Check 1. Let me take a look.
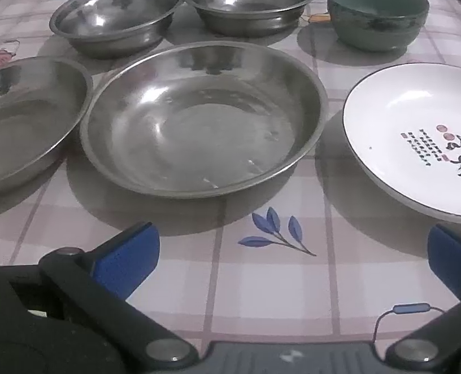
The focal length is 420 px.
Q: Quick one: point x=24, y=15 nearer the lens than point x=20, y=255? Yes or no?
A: no
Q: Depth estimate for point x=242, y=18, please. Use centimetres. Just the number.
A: 42.2
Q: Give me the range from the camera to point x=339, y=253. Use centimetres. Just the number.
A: 26.0
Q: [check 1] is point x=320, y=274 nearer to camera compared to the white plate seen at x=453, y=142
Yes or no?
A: yes
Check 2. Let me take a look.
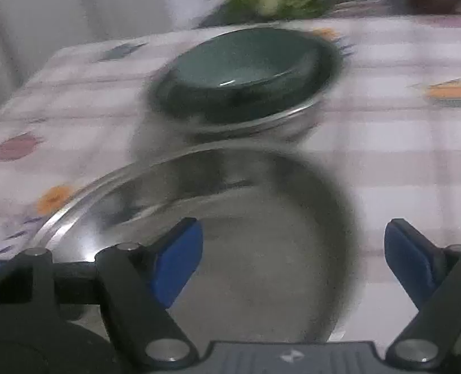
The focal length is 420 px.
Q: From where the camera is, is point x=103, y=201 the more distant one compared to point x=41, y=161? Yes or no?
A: no
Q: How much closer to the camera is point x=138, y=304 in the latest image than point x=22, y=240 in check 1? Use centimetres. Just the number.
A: 20.8
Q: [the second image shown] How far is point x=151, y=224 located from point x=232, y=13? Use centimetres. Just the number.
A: 55.2
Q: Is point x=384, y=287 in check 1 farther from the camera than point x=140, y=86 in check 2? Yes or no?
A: no
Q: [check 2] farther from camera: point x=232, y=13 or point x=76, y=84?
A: point x=232, y=13
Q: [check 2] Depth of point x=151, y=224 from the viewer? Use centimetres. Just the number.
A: 22.7
